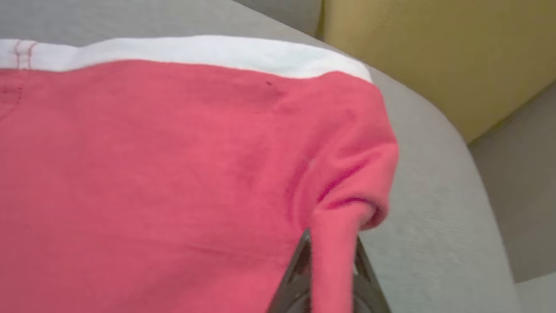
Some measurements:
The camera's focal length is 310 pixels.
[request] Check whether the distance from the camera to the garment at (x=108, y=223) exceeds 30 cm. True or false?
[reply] False
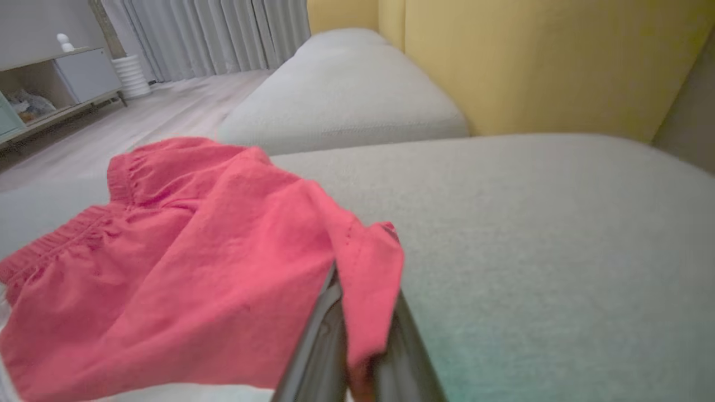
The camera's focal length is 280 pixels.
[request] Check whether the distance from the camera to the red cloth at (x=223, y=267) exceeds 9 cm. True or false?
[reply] True
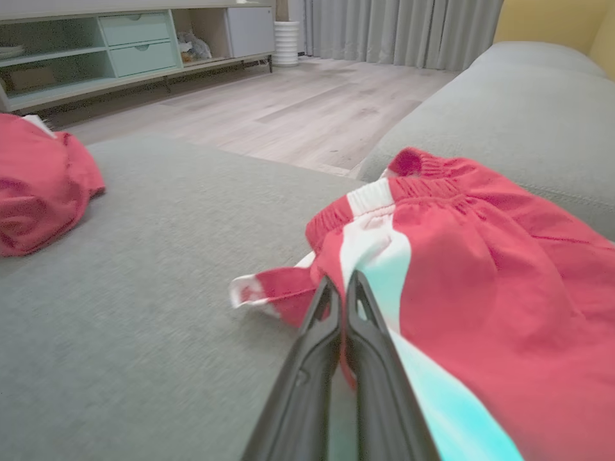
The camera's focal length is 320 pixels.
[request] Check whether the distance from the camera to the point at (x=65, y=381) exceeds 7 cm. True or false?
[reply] True
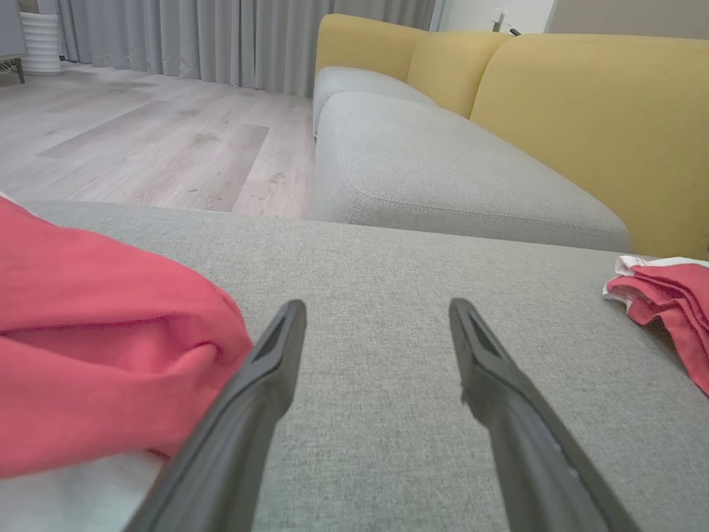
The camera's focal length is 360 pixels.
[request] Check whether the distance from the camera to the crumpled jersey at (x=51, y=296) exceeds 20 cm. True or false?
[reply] False
